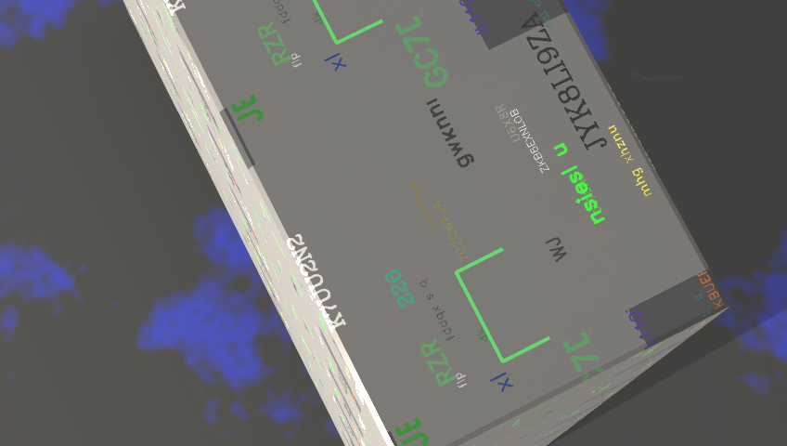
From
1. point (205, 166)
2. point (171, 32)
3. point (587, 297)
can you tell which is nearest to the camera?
point (587, 297)

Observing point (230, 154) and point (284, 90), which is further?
point (230, 154)

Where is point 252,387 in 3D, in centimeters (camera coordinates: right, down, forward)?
(-4.5, 5.2, 56.8)

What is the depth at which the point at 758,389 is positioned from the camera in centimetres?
57.0

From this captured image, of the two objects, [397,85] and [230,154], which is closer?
[397,85]

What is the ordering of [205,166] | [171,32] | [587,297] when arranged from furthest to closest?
1. [205,166]
2. [171,32]
3. [587,297]

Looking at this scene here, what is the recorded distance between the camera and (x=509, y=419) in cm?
25.5

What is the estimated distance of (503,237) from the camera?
25.9 cm

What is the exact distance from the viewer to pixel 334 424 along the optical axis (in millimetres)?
561

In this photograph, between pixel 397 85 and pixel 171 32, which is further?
pixel 171 32

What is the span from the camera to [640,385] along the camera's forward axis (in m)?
0.57

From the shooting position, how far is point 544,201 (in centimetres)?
26.0

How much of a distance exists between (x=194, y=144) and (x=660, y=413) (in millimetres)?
173

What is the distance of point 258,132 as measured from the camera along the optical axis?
0.860ft

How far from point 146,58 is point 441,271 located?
13.69 inches

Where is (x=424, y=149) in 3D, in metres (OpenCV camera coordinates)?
(0.005, -0.011, 0.262)

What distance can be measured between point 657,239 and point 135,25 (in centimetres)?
35.6

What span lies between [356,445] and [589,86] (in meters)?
0.18

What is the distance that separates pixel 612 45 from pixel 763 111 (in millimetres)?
54

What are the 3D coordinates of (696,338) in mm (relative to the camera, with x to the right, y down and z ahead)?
(97, 37, 573)

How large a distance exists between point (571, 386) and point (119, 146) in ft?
1.15

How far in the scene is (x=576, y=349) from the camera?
0.26 meters

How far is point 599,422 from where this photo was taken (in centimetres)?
56.7
